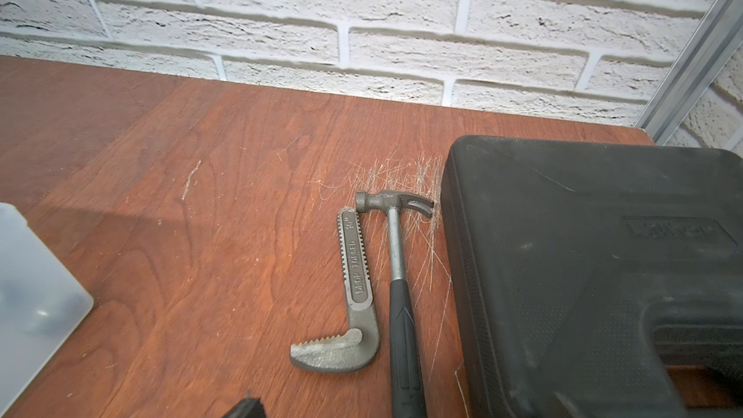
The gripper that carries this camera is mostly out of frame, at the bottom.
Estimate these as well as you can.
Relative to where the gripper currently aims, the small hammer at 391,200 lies 0.016 meters to the left and 0.012 meters up.
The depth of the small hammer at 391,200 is 0.238 meters.
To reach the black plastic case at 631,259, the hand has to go right.
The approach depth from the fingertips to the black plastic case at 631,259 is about 0.074 meters.
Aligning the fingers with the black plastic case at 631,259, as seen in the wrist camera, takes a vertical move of 0.013 meters up.
